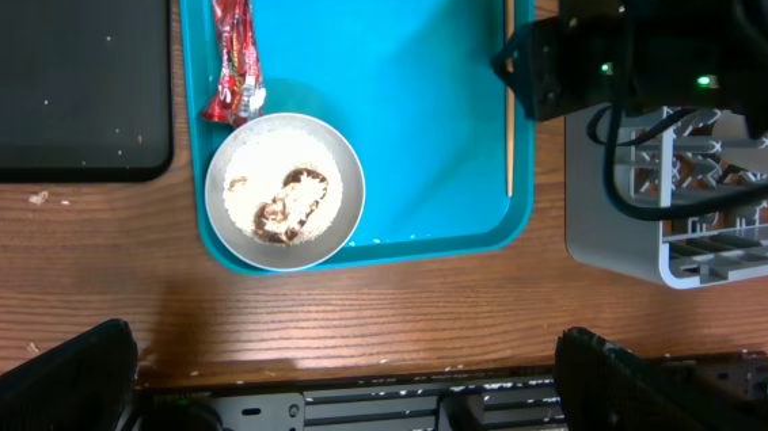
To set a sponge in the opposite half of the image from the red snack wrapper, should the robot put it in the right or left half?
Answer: right
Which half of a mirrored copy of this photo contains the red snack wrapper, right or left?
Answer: right
